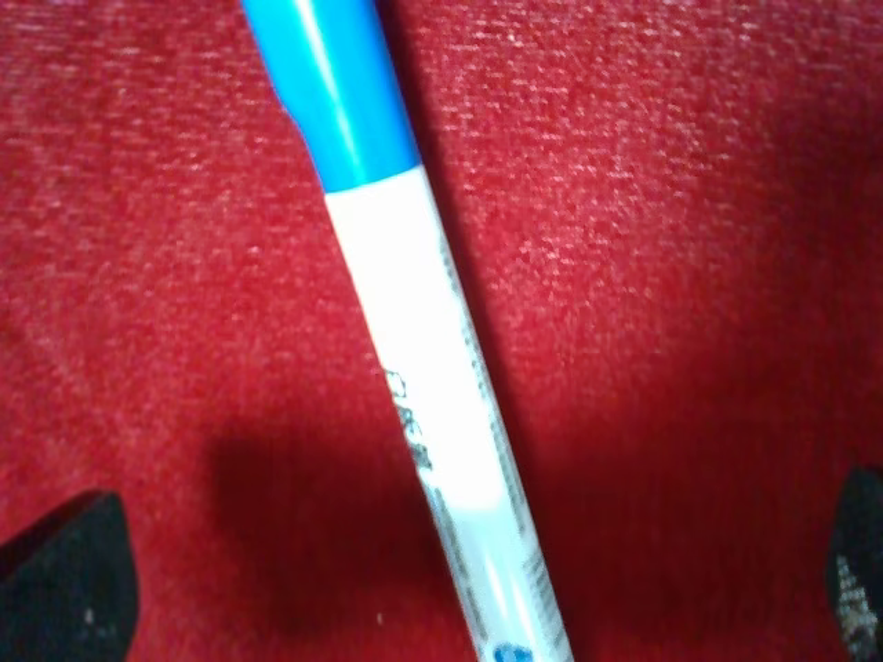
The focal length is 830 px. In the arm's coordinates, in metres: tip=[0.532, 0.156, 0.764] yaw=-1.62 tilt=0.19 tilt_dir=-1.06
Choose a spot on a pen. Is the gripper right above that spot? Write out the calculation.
Pen: pixel (323, 48)
Where the gripper would land: (472, 539)
Offset right in the picture ≈ -0.017 m
Offset up in the picture ≈ 0.069 m
Picture right, in the arm's axes = (cos(yaw), sin(yaw)) = (cos(-1.62), sin(-1.62)) = (-0.049, -0.999)
Picture up, in the arm's axes = (-sin(yaw), cos(yaw)) = (0.999, -0.049)
Move = offset right × picture right + offset up × picture up = -0.017 × (-0.049, -0.999) + 0.069 × (0.999, -0.049) = (0.070, 0.014) m
Target = tip + move = (0.532, 0.156) + (0.070, 0.014) = (0.602, 0.170) m
Length of the move = √(0.070² + 0.014²) = 0.071 m
Lined up (within 0.02 m)? 0.071 ≥ 0.02, so no
